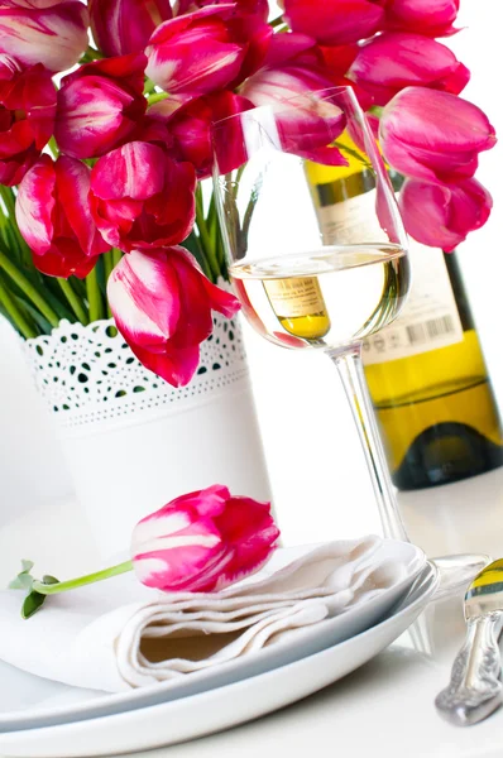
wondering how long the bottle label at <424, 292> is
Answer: About 0.102 m.
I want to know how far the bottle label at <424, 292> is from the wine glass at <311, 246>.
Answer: About 0.288 m.
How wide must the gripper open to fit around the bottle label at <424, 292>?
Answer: About 0.069 m.
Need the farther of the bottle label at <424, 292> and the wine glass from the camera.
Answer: The bottle label.
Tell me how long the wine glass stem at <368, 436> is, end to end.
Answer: About 0.086 m.
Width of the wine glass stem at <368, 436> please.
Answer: About 0.009 m.
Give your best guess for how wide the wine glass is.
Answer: About 0.077 m.
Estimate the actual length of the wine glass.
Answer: About 0.194 m.
